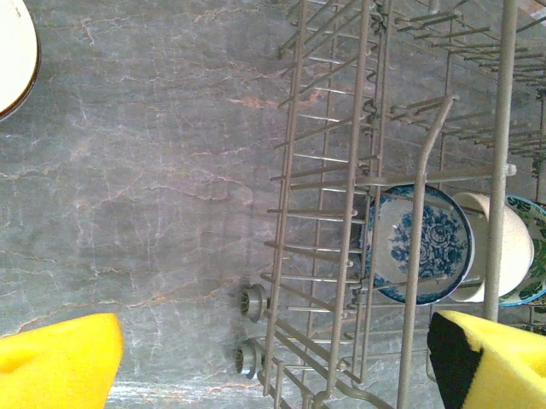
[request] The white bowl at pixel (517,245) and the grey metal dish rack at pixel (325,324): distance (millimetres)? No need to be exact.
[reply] Straight line: 203mm.
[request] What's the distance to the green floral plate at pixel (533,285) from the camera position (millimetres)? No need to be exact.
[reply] Maybe 338mm.
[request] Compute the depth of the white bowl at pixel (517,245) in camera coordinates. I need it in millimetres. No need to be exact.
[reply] 308mm.
